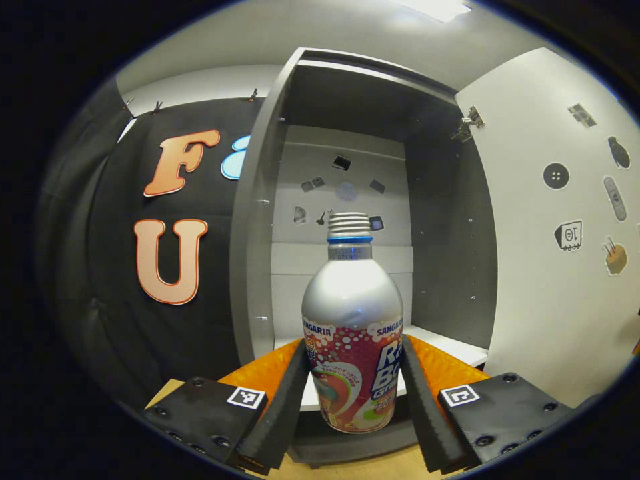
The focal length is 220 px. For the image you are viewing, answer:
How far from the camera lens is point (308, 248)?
453 mm

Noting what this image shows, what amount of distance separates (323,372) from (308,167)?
1.605 ft

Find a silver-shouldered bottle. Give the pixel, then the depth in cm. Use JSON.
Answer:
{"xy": [353, 313], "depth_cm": 9.8}

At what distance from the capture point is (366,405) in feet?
0.325

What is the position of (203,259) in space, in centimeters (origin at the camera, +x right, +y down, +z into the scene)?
(-34.4, 6.0, 55.9)

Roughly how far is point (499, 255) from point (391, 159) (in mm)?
423

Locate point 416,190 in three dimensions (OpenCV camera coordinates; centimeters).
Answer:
(24.4, -14.8, 49.5)

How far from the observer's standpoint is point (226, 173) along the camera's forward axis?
0.633 meters

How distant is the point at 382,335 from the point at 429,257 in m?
0.393

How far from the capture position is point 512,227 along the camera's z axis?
217 millimetres

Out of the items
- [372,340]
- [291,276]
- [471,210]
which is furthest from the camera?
[291,276]

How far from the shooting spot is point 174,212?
571 mm

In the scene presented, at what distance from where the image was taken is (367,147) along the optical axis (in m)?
0.536

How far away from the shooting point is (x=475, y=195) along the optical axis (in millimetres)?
302

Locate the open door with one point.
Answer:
[560,253]

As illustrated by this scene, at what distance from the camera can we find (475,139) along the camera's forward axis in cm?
27.7

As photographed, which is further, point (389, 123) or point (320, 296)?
point (389, 123)

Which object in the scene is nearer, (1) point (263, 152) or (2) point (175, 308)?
(1) point (263, 152)

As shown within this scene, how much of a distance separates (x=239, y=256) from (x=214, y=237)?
1.584 feet
